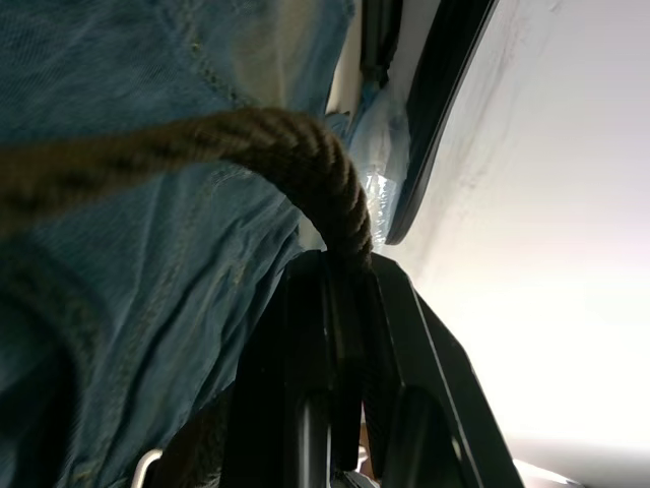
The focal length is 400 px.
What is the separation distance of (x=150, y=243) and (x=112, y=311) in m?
0.03

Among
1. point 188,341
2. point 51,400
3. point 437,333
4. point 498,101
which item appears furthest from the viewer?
point 498,101

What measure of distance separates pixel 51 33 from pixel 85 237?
0.06 m

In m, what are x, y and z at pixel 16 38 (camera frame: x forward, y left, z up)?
(0.091, 0.070, 0.047)

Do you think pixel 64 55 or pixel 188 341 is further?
pixel 188 341

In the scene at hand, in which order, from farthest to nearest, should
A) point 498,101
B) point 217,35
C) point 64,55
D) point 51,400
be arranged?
point 498,101
point 217,35
point 51,400
point 64,55

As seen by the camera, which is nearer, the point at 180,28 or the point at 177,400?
the point at 180,28

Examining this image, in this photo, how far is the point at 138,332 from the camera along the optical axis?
0.531 ft

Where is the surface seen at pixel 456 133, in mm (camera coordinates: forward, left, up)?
(661, -220, 180)

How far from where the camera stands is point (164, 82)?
5.47 inches

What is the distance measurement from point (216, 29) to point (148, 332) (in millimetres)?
129

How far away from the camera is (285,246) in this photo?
1.029 ft

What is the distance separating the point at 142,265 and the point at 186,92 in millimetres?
68

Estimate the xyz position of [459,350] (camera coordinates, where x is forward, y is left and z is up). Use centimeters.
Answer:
(6.7, -2.3, -1.8)

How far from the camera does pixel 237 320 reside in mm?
270

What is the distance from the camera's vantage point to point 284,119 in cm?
6.4

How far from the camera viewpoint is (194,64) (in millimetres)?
152

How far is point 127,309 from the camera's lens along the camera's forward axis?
146mm

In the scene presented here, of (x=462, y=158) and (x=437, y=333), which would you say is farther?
(x=462, y=158)

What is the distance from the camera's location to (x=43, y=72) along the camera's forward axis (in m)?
0.10

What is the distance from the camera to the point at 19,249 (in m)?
0.10

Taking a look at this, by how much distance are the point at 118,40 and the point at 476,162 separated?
0.66 metres

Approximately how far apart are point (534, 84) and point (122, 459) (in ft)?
2.16
